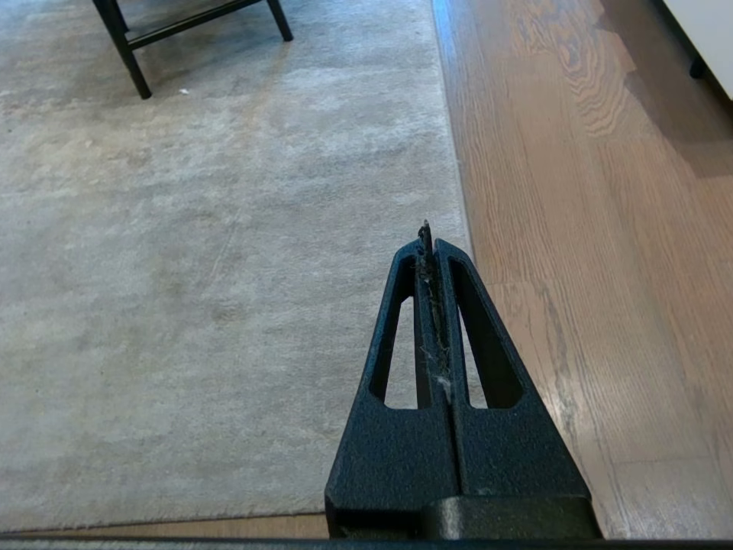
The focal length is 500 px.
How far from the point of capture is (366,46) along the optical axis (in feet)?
4.176

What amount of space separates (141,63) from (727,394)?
152.7 centimetres

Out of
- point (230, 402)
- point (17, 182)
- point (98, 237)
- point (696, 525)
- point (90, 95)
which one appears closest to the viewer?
point (696, 525)

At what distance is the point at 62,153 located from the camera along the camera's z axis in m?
1.212

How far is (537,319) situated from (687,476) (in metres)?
0.288

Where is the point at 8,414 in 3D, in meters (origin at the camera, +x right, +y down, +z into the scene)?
(-0.596, 0.232, 0.839)

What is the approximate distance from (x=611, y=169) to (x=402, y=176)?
0.399m

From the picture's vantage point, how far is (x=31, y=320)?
941 mm

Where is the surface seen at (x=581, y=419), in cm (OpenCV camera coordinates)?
(30.4, 20.5, 68.1)

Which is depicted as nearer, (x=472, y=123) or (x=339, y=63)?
(x=472, y=123)

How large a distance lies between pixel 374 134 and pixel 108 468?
79.1 centimetres

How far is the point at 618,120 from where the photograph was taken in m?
0.995

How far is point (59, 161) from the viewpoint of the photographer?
1.195 m

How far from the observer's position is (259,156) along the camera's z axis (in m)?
1.092

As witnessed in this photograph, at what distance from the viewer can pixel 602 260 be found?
81.7cm

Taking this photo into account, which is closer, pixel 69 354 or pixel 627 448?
pixel 627 448

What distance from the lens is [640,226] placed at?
2.765 ft

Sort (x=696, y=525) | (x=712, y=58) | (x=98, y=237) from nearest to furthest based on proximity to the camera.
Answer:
(x=696, y=525), (x=712, y=58), (x=98, y=237)

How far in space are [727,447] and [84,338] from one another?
102.7 centimetres

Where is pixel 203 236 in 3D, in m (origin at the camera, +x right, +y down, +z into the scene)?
(-0.319, -0.075, 0.988)

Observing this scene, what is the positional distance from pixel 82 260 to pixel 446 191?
732mm

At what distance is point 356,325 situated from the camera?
2.687 feet

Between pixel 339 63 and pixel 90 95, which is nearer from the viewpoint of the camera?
pixel 339 63
